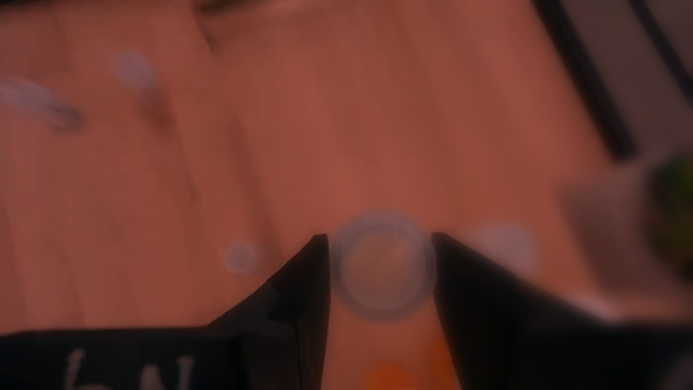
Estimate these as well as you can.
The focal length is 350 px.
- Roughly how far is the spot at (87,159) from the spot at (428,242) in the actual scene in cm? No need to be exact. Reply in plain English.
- That's roughly 42 cm.
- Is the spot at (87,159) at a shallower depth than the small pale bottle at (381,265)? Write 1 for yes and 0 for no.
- 0
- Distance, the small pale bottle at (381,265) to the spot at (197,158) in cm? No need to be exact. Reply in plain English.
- The distance is about 35 cm.
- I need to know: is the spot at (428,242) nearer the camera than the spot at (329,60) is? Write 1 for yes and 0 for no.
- 1
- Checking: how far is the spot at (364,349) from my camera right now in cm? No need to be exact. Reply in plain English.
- Approximately 22 cm.
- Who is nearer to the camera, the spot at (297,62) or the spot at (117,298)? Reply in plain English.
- It looks like the spot at (297,62) is nearer.
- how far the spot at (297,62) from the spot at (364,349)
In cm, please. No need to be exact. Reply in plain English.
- Looks like 20 cm.
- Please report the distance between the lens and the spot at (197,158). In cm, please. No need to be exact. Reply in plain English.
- Approximately 39 cm.
